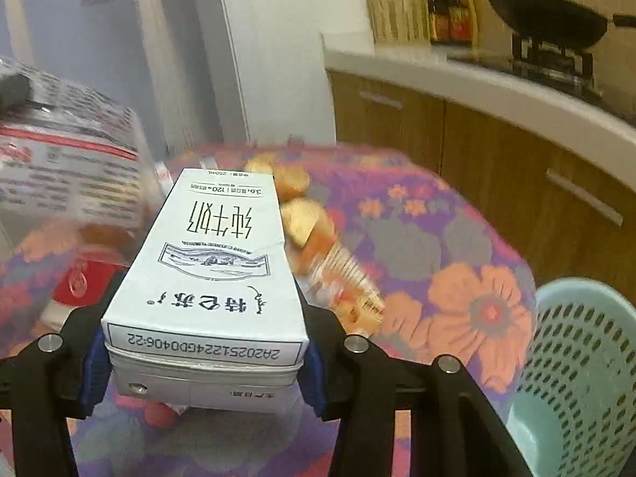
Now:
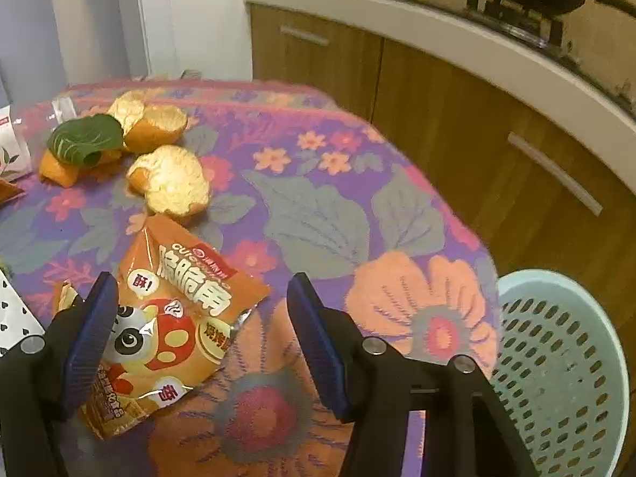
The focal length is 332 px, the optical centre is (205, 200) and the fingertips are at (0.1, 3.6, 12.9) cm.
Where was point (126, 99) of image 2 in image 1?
[256, 162]
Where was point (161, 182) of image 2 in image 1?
[297, 225]
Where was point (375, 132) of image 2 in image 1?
[442, 182]
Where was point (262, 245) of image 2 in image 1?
[371, 264]
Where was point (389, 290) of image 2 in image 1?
[455, 286]
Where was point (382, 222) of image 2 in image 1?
[450, 246]
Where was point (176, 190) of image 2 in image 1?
[310, 230]
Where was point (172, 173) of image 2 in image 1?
[305, 219]
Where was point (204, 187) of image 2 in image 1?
[331, 228]
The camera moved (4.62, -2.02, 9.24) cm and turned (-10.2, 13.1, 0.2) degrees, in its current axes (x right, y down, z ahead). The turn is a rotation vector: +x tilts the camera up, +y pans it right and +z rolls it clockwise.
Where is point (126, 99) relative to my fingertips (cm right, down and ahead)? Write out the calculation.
Match in image 1: (256, 162)
Lens distortion: too large to triangulate
Depth: about 29.2 cm
Right of the camera: about -7.4 cm
Down from the camera: about -9.3 cm
From the fingertips = (right, down, depth) - fingertips = (-7.4, -9.3, 29.2) - (0.1, 3.6, 12.9) = (-7.5, -12.9, 16.3) cm
Would the fingertips close on that exact spot? no
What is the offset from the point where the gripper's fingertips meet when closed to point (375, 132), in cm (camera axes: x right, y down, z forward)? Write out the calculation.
Match in image 1: (442, 182)
Lens distortion: too large to triangulate
Depth: about 27.0 cm
Right of the camera: about 15.5 cm
Down from the camera: about -6.2 cm
From the fingertips = (right, down, depth) - fingertips = (15.5, -6.2, 27.0) - (0.1, 3.6, 12.9) = (15.4, -9.8, 14.1) cm
Would the fingertips close on that exact spot? no
